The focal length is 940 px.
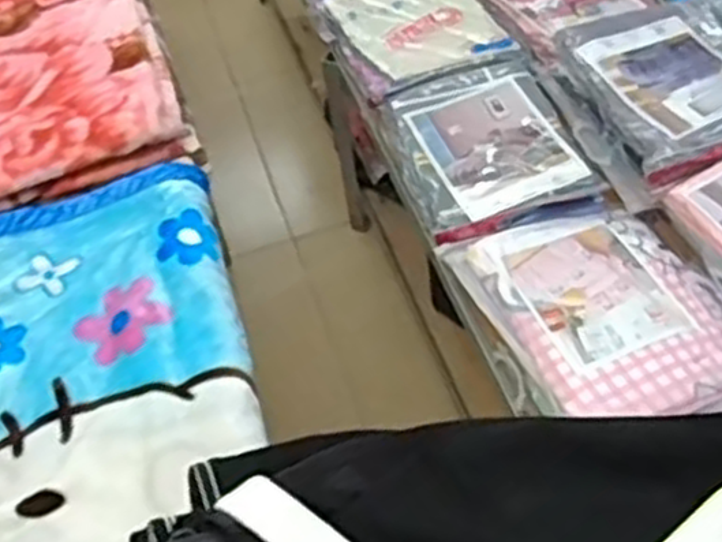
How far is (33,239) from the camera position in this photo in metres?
1.439

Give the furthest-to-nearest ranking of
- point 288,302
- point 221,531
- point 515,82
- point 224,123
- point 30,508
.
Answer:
point 224,123, point 288,302, point 515,82, point 30,508, point 221,531

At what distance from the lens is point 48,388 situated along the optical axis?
129.1cm

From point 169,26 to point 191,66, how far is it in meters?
0.163

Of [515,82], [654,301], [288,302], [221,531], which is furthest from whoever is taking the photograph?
[288,302]

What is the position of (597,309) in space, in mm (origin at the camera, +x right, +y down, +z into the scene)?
(324, 52, 1276)

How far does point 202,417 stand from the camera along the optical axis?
1210mm

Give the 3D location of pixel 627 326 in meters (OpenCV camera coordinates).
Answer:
(0.360, 0.076, 1.255)

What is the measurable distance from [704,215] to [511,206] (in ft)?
0.913

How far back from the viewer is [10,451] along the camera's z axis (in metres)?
1.229

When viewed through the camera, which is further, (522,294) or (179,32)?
(179,32)

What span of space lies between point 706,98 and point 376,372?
2.748ft

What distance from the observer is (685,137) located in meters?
1.347

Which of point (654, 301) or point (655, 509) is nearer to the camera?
point (655, 509)

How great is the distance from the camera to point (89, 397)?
1.268 m

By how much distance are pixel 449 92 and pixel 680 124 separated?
38.8 centimetres

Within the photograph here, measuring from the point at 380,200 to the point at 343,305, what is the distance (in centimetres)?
23.9

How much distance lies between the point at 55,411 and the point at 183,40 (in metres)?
1.450

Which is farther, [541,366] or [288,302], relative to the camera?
[288,302]

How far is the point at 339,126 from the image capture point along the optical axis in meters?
1.932

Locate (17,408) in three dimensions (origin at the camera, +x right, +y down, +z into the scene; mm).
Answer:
(-451, 181, 1268)

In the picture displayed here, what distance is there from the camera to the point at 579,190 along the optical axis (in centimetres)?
142.0

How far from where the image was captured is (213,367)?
124.1 centimetres
